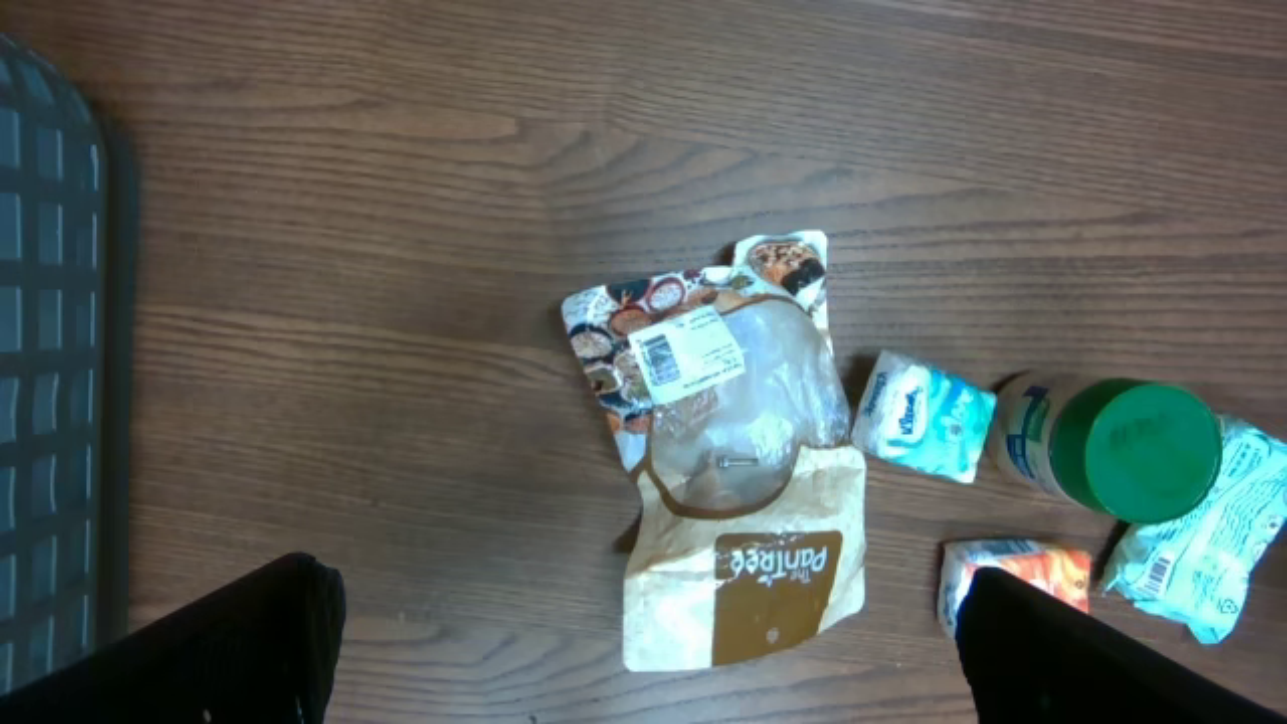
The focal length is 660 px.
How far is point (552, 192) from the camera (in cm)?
35.8
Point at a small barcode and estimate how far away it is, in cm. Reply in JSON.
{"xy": [664, 371], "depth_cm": 31.6}
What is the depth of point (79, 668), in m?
0.061
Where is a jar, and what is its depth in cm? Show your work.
Pixel: (1111, 441)
Edge pixels: (1095, 510), (1117, 379)
Apparent size = √((1117 − 1095)² + (510 − 379)²) = 133 px
Actual size ≈ 6.1 cm
Depth = focal length × actual size ÷ apparent size = 660 × 6.1 ÷ 133 = 30.3 cm
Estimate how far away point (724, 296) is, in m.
0.331
